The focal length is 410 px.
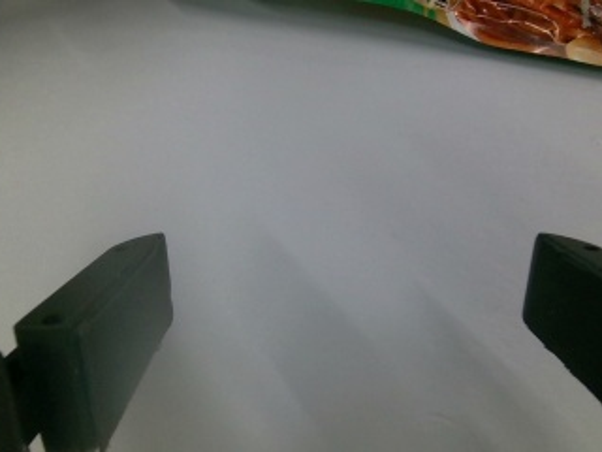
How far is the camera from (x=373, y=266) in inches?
5.36

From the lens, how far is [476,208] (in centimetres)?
14.5

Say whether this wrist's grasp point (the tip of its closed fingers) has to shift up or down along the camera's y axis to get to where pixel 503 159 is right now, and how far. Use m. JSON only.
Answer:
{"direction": "up", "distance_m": 0.032}

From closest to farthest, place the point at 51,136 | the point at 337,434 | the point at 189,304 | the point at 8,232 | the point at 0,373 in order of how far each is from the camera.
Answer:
1. the point at 0,373
2. the point at 337,434
3. the point at 189,304
4. the point at 8,232
5. the point at 51,136

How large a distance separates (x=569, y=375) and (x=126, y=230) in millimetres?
151

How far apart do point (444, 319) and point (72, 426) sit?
0.101 m

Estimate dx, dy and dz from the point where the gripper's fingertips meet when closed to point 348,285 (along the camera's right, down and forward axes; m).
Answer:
(0.004, 0.013, 0.021)

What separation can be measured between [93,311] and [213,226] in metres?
0.085

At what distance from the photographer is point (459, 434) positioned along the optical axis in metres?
0.110

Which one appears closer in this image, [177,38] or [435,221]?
[435,221]

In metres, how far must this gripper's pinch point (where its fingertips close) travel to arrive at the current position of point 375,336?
0.032

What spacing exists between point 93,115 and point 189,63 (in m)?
0.050

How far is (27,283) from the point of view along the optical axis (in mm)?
144

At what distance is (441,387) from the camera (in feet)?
0.380

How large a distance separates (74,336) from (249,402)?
7.0 centimetres

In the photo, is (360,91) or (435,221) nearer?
(435,221)

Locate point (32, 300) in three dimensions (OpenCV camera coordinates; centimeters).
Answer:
(-9.1, 2.5, 14.0)

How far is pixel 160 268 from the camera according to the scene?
9.1 centimetres

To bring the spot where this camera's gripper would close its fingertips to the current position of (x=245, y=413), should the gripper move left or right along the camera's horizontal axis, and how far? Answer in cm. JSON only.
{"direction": "left", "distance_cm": 2.7}

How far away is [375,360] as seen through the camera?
12.1cm

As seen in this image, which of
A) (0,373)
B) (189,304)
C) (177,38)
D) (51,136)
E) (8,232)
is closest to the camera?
(0,373)

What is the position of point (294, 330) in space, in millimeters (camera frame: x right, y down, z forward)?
(-2, 33, 128)

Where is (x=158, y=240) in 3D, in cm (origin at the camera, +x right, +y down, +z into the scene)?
(-3.2, 0.3, 9.2)

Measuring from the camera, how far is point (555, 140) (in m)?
0.157

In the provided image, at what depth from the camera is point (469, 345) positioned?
12.1 centimetres

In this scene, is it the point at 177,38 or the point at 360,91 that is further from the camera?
the point at 177,38

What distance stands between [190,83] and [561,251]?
0.165 metres
